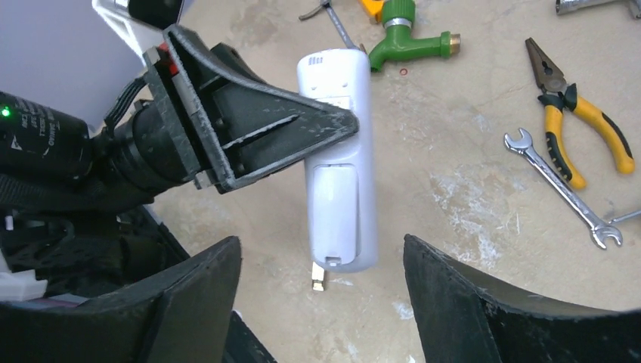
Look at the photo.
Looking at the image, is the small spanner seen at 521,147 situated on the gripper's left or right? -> right
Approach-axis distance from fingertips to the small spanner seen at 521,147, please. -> ~168 mm
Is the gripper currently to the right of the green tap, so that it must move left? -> nope
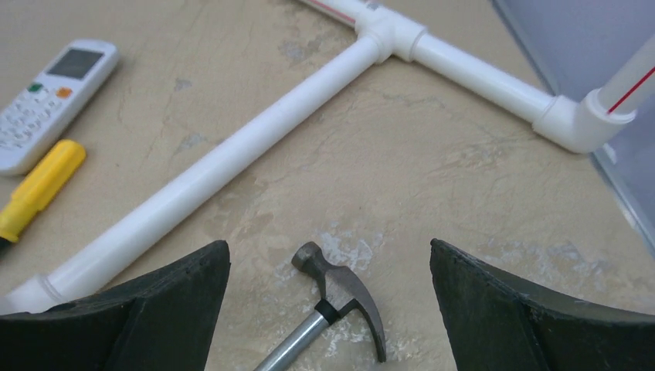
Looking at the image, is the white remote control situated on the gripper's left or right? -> left
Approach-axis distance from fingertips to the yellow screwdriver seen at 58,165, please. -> ~99 mm
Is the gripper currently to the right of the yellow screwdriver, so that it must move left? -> yep
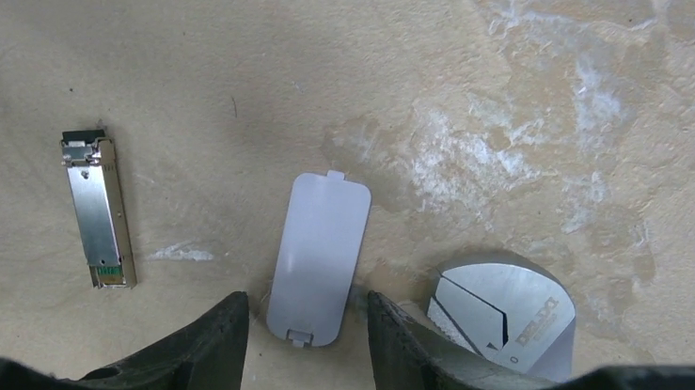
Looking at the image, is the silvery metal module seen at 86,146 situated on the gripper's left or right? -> left
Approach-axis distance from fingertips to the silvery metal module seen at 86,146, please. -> ~30 mm
